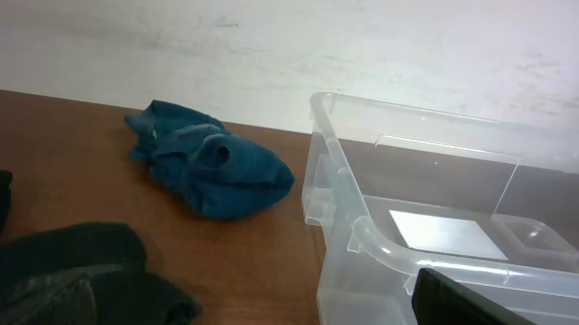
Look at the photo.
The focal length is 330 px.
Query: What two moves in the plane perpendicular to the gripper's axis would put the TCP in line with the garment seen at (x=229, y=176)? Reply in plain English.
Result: Go 30 mm to the left and 91 mm down.
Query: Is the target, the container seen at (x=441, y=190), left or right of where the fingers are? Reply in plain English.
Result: Looks like right.
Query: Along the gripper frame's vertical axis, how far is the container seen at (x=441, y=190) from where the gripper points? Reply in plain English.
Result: Move the gripper 151 mm down.
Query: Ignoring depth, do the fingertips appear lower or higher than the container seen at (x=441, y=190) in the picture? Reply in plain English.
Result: The fingertips are lower in the picture.
